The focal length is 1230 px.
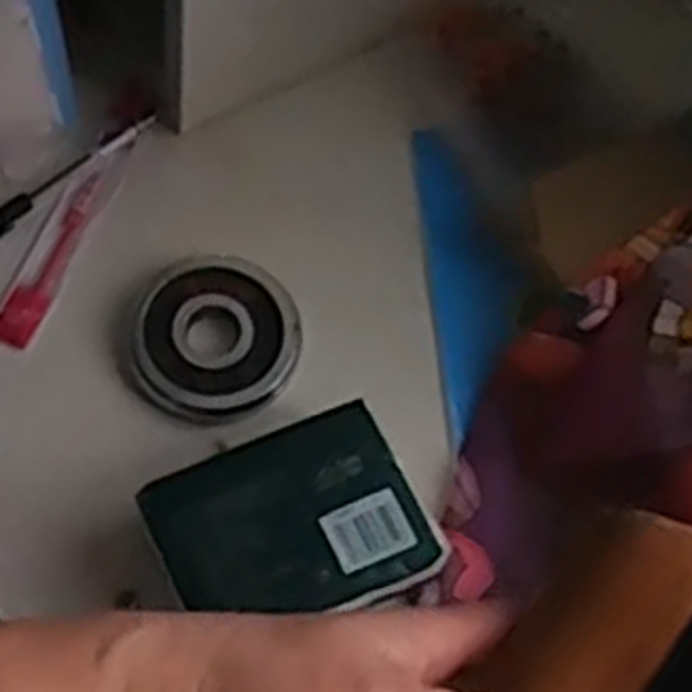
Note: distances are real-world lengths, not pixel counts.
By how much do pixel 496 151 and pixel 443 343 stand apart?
0.355 ft

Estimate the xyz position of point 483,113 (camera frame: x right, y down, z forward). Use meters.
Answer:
(0.071, -0.123, 0.697)

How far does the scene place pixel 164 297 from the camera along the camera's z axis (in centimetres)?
64.5

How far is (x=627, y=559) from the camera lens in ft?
1.28

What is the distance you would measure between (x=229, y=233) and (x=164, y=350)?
8.0 cm

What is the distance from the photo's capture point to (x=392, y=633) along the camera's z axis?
0.38 m

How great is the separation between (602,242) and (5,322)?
1.004 ft

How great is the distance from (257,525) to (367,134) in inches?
10.02

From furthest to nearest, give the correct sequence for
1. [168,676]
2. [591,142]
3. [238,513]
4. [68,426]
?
[591,142], [68,426], [238,513], [168,676]

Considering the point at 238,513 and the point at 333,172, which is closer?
the point at 238,513

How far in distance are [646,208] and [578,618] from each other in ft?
1.05

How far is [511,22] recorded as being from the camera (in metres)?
0.73

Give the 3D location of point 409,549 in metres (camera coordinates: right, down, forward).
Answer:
(0.028, 0.092, 0.558)

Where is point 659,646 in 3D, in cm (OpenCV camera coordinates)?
(9.5, 9.2, 38.6)

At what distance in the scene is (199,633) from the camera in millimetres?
360

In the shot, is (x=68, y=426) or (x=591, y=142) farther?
(x=591, y=142)

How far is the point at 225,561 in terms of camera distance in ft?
1.80

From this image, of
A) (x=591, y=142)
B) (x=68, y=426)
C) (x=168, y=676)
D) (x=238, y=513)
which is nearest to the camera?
(x=168, y=676)

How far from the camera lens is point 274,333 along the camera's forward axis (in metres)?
0.64

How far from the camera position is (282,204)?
0.69 meters

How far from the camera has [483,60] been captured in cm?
71.6

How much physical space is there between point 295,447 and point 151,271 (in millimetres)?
143

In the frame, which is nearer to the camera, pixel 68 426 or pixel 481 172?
pixel 68 426
